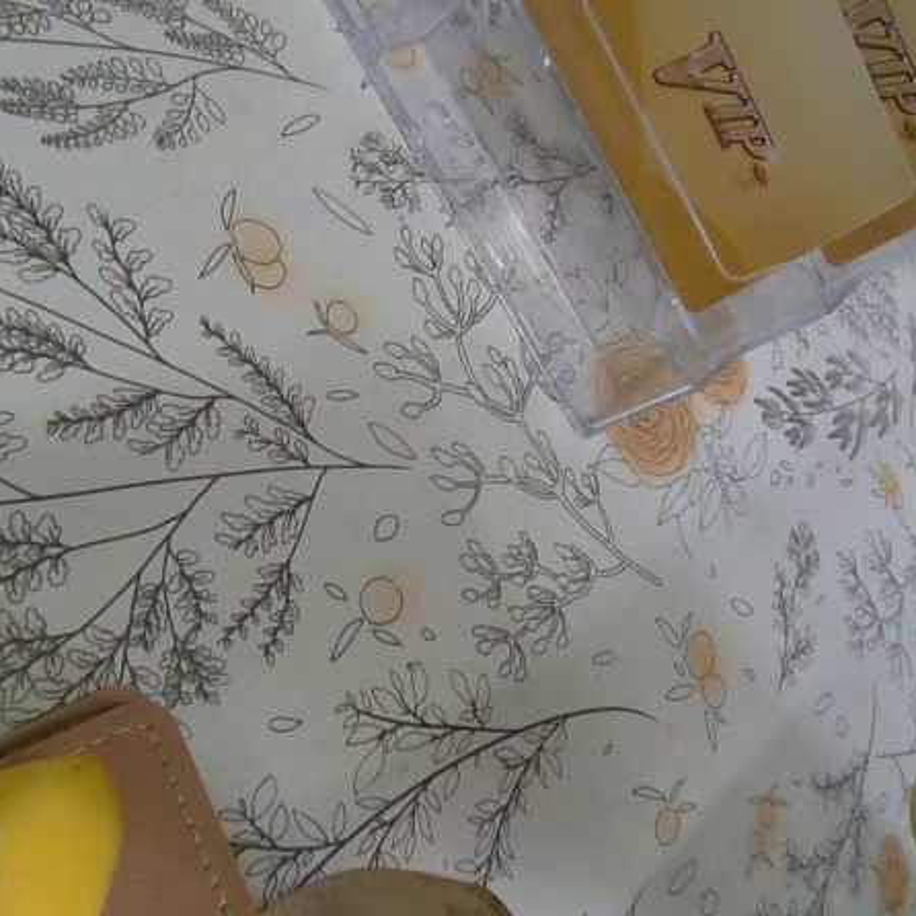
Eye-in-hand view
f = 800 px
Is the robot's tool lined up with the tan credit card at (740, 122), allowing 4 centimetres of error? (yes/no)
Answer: No.
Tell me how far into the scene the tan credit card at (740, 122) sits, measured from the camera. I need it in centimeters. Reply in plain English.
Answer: The tan credit card at (740, 122) lies at roughly 17 centimetres from the camera.
